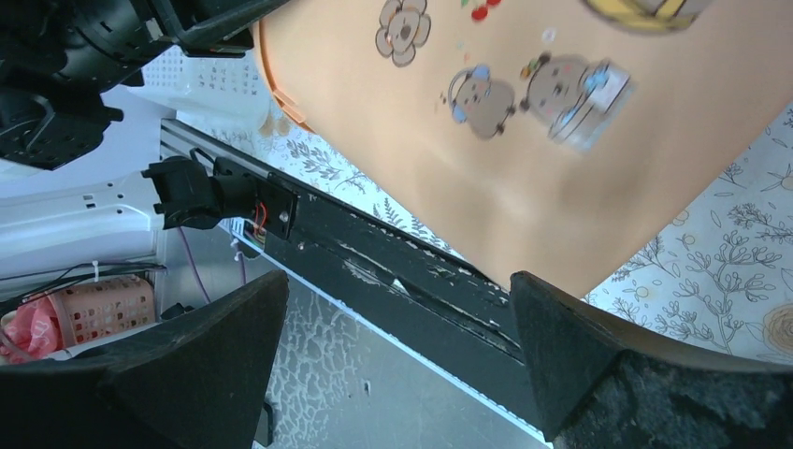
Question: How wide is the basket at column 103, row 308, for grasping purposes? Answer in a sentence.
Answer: It's about 11 centimetres across.

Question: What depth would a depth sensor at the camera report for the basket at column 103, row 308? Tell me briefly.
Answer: Depth: 78 centimetres.

